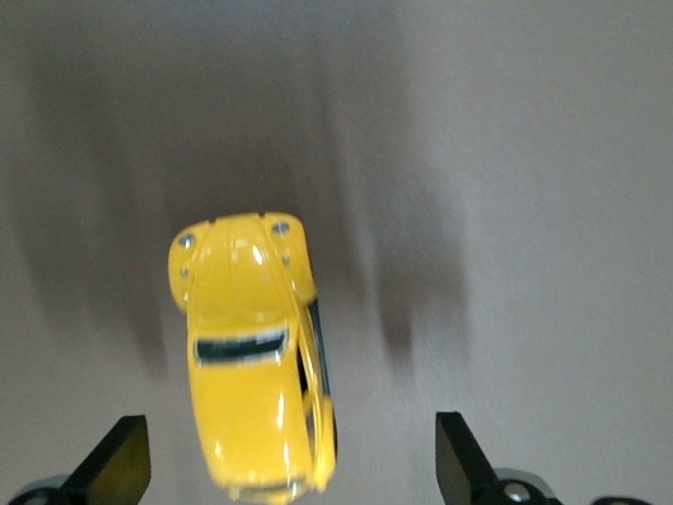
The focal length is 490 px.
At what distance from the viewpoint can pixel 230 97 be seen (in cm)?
16.8

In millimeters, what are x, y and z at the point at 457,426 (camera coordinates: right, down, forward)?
(34, 49, 140)

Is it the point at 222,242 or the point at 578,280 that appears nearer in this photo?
the point at 222,242

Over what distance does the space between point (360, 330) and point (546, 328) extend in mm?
69

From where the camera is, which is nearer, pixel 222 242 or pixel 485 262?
pixel 222 242

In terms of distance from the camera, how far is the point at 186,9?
162mm

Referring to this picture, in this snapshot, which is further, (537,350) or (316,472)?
(537,350)

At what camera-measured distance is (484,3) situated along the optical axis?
0.16 meters

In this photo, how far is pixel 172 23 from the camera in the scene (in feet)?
0.54

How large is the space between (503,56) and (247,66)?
87 mm

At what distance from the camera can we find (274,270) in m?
0.15

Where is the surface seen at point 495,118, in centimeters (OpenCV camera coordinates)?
(5.5, -4.6, 17.0)

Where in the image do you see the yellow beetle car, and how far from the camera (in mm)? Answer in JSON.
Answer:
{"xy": [255, 352], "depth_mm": 144}

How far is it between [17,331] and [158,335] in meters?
0.05

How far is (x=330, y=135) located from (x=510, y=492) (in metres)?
0.12

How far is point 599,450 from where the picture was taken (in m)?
0.19

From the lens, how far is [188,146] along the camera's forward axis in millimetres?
171

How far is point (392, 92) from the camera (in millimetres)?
168
